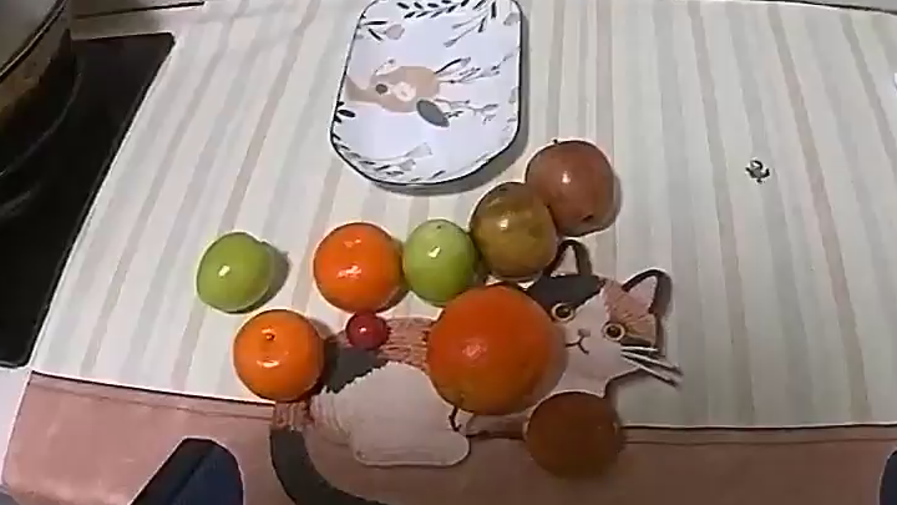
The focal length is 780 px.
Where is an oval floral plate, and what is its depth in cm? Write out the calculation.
Position in the image: (430, 84)
Edges: (342, 79), (519, 86)
Apparent span = sqrt((519 - 342)**2 + (86 - 79)**2) = 177 px
Real span ~ 15.9 cm
Depth = focal length * real span / apparent span = 780 * 15.9 / 177 = 70.1 cm
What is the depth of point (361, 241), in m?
0.520
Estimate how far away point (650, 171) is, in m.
0.625
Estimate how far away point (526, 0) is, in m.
0.763
